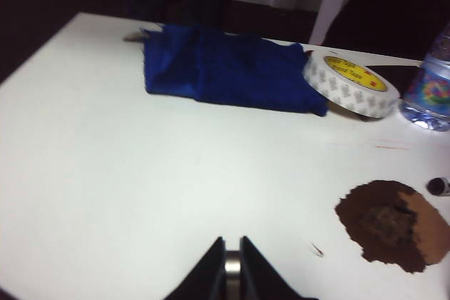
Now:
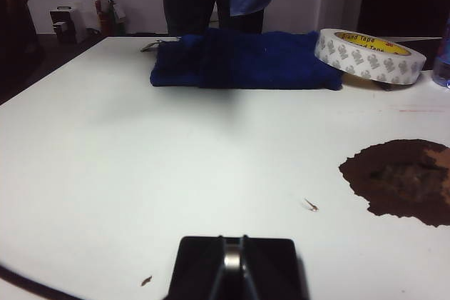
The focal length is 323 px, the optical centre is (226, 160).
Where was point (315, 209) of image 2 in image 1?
[321, 255]
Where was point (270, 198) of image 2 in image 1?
[282, 242]
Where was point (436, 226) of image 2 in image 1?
[412, 273]
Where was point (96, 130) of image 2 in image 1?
[98, 147]
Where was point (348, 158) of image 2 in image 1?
[341, 199]
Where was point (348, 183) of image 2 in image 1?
[343, 226]
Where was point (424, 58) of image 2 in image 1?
[398, 95]
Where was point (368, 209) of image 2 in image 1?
[362, 255]
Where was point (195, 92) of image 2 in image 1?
[191, 105]
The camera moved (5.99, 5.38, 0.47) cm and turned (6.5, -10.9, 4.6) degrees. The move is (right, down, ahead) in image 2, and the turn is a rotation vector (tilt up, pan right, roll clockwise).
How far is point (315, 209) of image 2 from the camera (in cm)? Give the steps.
Same point in image 1: (321, 255)
Lens distortion: small
Corrected for the turn = (321, 255) rotated by (-6.5, 10.9, -4.6) degrees = (409, 295)
Parallax in x = 409 − 315 = 94 px
Pixels from centre = 409 − 226 = 183 px
Depth = (focal length × move right − pixels from centre × move ahead) / parallax = (323 × 5.99 − 183 × 0.47) / 94 = (1934.77 − 86.01) / 94 = 1848.76 / 94 = 19.7 cm
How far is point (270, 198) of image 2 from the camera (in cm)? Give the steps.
Same point in image 1: (282, 242)
Lens distortion: small
Corrected for the turn = (282, 242) rotated by (-6.5, 10.9, -4.6) degrees = (360, 280)
Parallax in x = 360 − 270 = 90 px
Pixels from centre = 360 − 226 = 134 px
Depth = (focal length × move right − pixels from centre × move ahead) / parallax = (323 × 5.99 − 134 × 0.47) / 90 = (1934.77 − 62.98) / 90 = 1871.79 / 90 = 20.8 cm
